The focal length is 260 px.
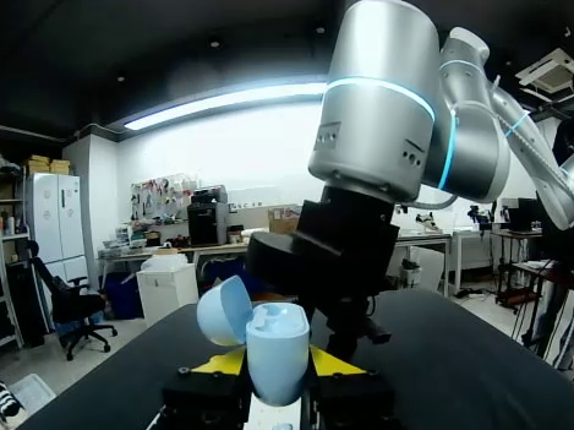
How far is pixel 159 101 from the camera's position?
2.940 m

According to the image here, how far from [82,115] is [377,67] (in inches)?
176.95

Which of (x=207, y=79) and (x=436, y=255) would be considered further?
(x=207, y=79)

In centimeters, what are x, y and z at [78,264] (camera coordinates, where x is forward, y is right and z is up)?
(253.6, -272.9, -53.0)

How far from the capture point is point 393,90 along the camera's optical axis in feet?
0.530

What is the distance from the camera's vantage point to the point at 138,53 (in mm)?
2456

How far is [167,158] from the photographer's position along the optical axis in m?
3.349

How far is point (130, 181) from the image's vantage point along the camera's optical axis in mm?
3397

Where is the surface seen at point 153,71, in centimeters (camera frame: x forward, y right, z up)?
(287.2, -181.7, 208.3)

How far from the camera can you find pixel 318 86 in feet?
8.772

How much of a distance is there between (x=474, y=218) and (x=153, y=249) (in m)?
3.745

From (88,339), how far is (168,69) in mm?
3437

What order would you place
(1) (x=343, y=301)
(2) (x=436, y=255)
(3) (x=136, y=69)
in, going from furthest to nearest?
(3) (x=136, y=69), (2) (x=436, y=255), (1) (x=343, y=301)

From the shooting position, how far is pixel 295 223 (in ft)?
8.036

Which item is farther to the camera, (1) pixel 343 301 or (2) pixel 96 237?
(2) pixel 96 237

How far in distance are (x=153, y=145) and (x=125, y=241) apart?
1.467 metres

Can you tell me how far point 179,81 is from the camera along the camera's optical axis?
2.901m

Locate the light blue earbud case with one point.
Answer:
[277, 347]
